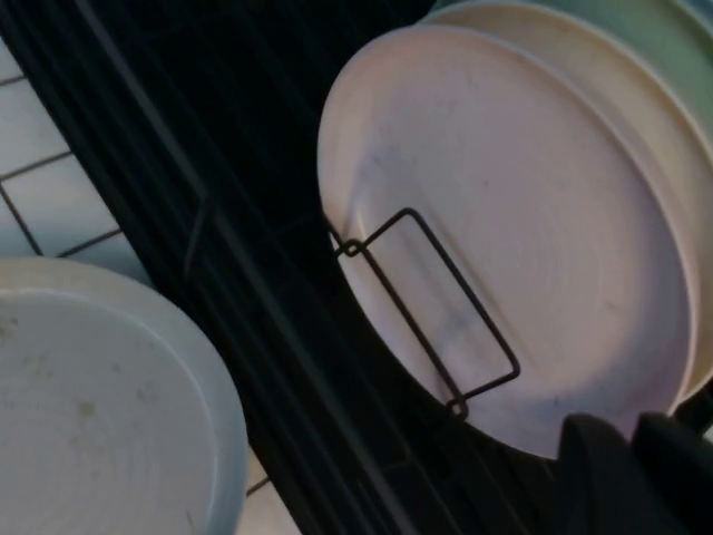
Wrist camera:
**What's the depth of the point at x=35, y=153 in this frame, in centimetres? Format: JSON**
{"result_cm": 38.5}

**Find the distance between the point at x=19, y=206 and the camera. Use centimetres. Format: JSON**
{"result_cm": 37.4}

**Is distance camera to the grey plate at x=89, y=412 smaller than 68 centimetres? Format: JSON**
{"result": true}

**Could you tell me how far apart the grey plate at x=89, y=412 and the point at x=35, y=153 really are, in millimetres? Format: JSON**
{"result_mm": 152}

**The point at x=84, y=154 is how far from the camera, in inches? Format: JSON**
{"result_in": 15.3}

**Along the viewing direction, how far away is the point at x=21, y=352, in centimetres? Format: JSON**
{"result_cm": 34.4}

